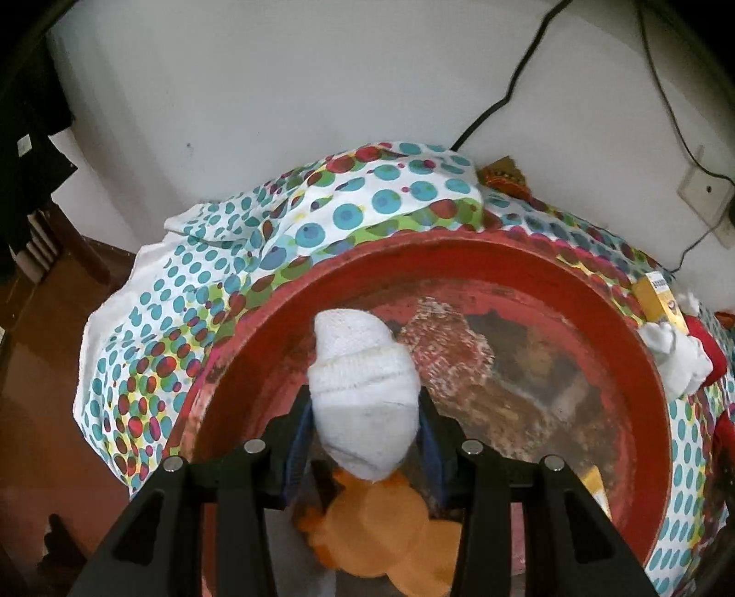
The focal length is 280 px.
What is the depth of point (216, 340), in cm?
18.0
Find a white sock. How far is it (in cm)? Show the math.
Position in the image: (363, 378)
Opposite edges: (310, 392), (417, 397)
Span in the image = √((417 − 310)² + (397 − 392)²) = 107 px
Real span ≈ 4.2 cm
Distance from the camera = focal length × real span ÷ span in the image = 280 × 4.2 ÷ 107 = 11.0 cm
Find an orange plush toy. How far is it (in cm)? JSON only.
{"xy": [376, 529], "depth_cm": 9.4}
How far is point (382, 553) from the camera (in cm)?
8.7
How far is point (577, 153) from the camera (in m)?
0.20
